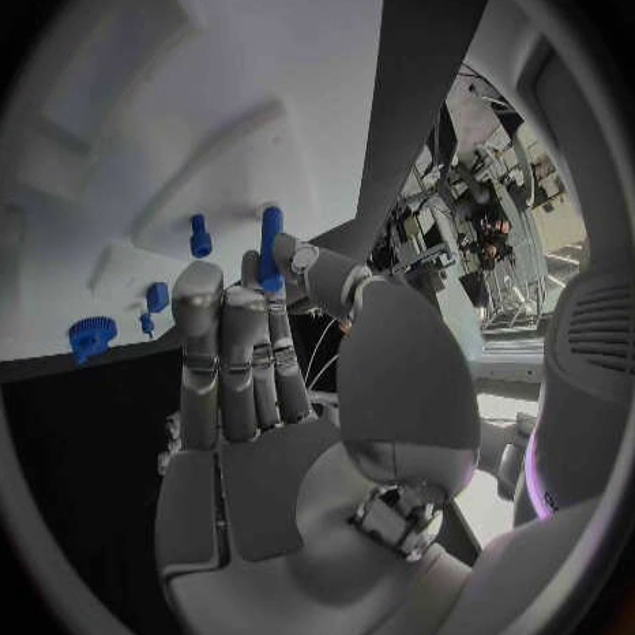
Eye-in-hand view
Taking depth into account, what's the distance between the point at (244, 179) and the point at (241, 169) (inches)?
0.3 in
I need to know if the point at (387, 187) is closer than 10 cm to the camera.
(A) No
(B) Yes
(A) No
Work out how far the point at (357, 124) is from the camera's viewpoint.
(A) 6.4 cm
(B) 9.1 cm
(B) 9.1 cm
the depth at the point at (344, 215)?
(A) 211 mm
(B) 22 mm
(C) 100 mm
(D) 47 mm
(A) 211 mm
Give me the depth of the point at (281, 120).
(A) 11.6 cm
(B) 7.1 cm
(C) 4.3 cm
(B) 7.1 cm
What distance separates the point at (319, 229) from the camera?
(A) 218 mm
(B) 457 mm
(A) 218 mm
